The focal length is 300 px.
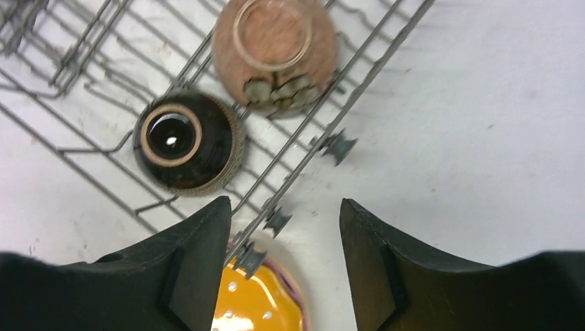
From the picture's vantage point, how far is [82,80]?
0.343 m

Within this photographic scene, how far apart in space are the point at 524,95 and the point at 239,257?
0.334 meters

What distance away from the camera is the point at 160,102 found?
0.270m

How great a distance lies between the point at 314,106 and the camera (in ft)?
1.071

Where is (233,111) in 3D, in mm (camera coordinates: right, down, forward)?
(-59, -56, 310)

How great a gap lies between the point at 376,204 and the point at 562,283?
0.990 feet

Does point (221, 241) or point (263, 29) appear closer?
point (221, 241)

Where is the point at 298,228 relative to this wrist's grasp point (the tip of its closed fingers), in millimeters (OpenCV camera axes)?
(12, 52, 183)

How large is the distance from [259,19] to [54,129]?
0.280 meters

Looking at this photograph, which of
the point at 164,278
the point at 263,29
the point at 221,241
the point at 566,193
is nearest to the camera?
the point at 164,278

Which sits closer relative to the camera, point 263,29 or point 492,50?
point 263,29

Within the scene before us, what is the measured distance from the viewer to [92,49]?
341mm

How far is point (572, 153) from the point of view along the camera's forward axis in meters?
0.312

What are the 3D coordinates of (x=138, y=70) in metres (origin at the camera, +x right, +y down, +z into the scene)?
(-0.173, -0.108, 0.339)

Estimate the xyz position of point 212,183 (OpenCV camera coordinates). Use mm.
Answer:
(-75, 18, 289)

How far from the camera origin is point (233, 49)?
0.843ft

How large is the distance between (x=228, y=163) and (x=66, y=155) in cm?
21.0

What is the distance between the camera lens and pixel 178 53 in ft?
1.100

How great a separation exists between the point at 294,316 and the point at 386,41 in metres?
0.298

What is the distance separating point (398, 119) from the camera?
322mm

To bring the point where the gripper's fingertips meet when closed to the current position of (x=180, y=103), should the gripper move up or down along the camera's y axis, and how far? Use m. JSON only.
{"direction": "up", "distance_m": 0.073}

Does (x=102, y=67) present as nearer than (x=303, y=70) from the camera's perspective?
No

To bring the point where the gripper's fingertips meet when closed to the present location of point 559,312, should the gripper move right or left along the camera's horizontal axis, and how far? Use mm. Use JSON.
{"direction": "right", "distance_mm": 33}

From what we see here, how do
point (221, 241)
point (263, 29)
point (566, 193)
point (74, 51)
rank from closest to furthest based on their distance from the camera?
point (221, 241) → point (263, 29) → point (566, 193) → point (74, 51)

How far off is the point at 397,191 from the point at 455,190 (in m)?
0.062

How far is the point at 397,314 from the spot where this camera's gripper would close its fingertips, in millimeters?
85

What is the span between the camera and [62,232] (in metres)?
0.349
